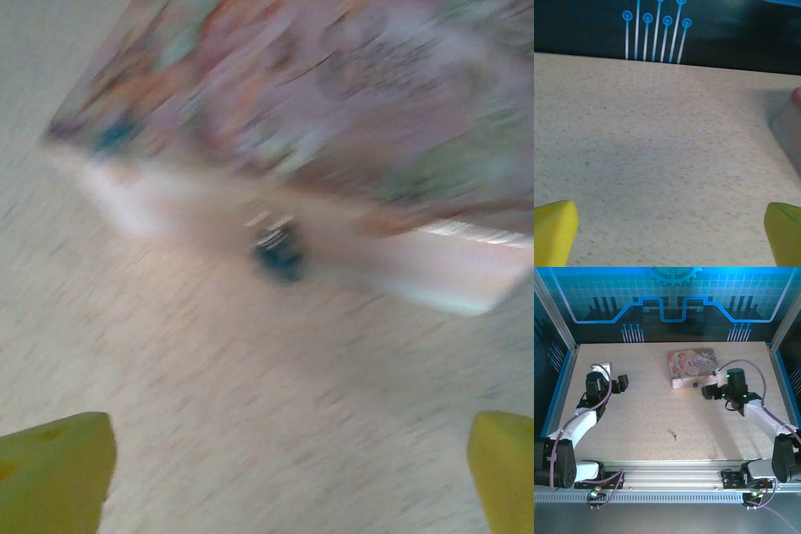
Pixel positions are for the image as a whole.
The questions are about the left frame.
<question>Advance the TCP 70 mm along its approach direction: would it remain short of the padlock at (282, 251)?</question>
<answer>Yes.</answer>
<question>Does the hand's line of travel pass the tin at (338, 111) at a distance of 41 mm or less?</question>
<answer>No.</answer>
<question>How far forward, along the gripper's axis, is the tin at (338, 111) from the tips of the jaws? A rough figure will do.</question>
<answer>Approx. 15 cm.</answer>
